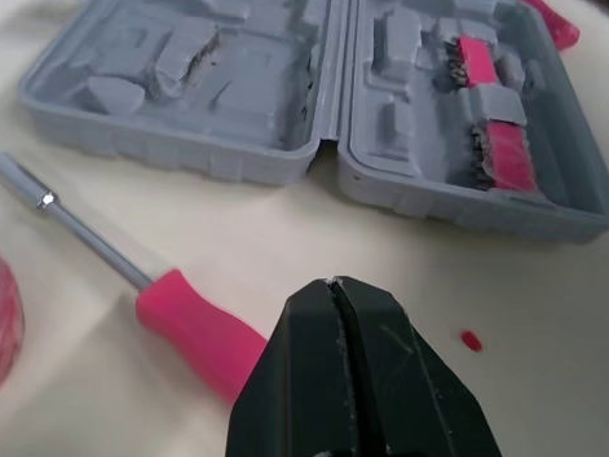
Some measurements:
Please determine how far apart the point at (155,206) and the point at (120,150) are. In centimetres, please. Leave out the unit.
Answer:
3.1
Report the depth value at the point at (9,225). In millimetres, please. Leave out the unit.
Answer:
170
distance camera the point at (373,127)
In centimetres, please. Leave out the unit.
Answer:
22.5
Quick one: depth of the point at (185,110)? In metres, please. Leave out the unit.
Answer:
0.225
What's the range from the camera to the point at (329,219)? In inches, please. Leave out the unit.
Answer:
7.8
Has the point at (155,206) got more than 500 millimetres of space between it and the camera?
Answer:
No.
